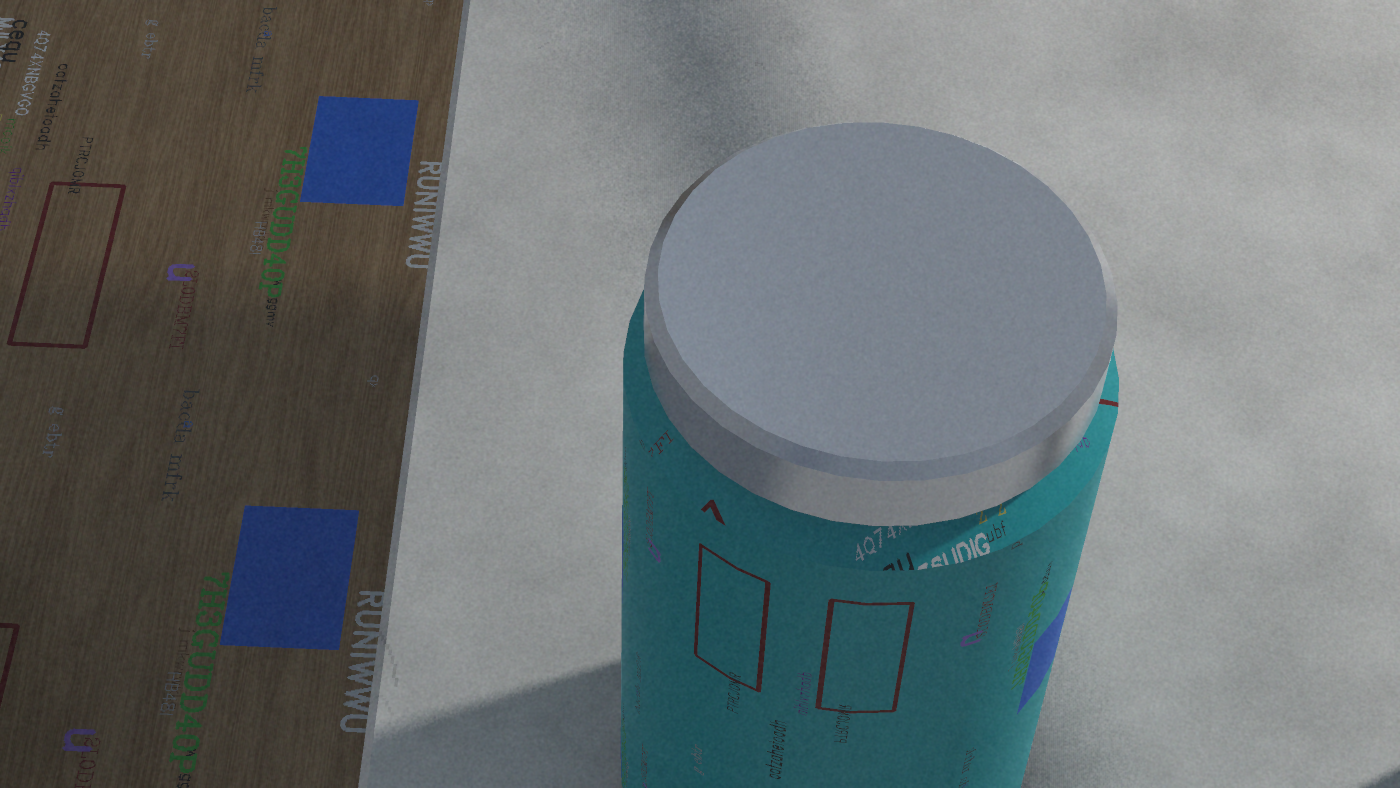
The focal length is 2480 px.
Check: the spot at (828,370) nearer than 170 mm to camera?
No
What's the as-the-crow-flies distance from the jar at (857,464) to the spot at (623,724)?
Approximately 126 mm
Farther one, the spot at (1195,594) or the spot at (749,370)?
The spot at (1195,594)
